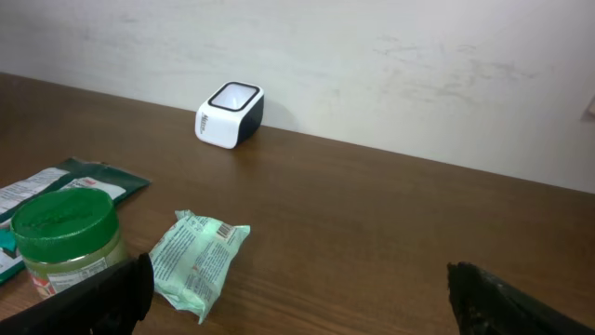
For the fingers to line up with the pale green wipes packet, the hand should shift nine centimetres left.
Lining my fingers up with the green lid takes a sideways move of sixteen centimetres left.
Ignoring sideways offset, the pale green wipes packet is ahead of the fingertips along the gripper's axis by fourteen centimetres.
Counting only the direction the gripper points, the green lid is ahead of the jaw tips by ten centimetres.
